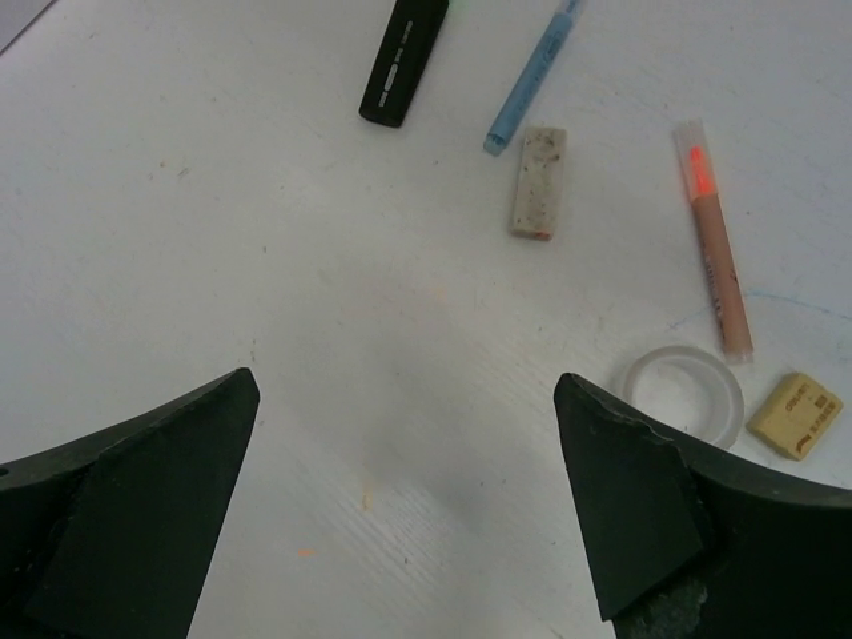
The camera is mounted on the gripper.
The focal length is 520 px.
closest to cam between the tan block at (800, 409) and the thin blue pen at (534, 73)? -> tan block
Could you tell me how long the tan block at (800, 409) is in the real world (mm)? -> 35
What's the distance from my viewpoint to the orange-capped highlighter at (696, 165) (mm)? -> 248
